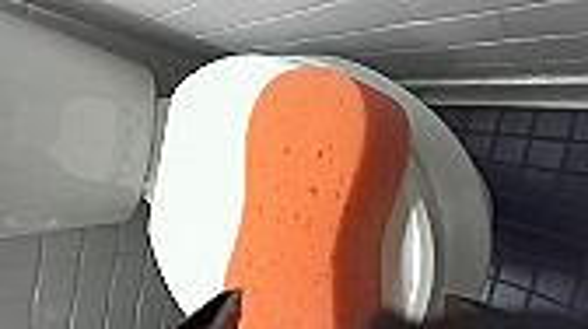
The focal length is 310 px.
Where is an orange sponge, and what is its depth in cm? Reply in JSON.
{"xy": [330, 138], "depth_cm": 19.2}
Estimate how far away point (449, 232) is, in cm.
22.8
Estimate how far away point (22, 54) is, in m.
0.460
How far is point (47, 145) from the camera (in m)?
0.488
